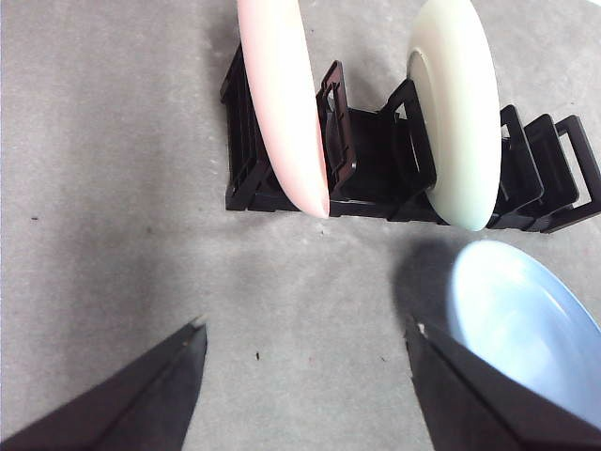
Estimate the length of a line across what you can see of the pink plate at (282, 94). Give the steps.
Actual size ≈ 3.7 cm
Edges: (256, 113), (317, 102)
Size in the image = √((317 − 256)² + (113 − 102)²) = 62 px
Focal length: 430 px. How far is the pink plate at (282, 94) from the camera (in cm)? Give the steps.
Distance from the camera = focal length × actual size ÷ size in the image = 430 × 3.7 ÷ 62 = 25.7 cm
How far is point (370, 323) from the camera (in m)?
0.369
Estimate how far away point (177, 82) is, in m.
0.377
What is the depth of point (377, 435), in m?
0.336
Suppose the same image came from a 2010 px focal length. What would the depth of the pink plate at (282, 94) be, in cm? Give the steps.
Distance from the camera = focal length × actual size ÷ size in the image = 2010 × 3.7 ÷ 62 = 120.0 cm
